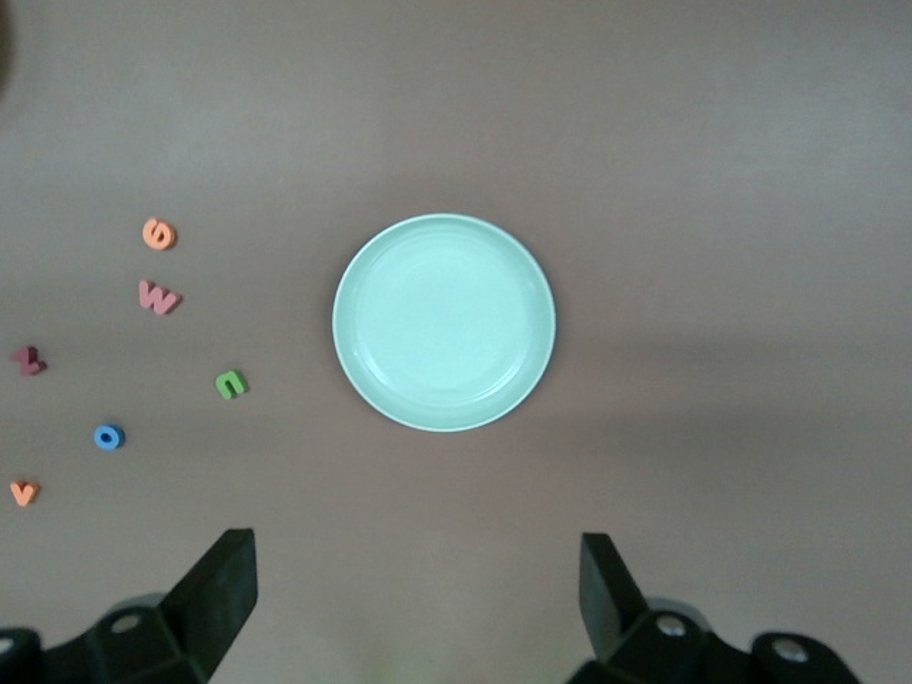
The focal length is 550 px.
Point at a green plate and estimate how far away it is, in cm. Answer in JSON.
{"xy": [443, 324], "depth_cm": 51.3}
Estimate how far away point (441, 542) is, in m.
0.568
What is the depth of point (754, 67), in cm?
46.4
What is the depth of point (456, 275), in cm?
50.2
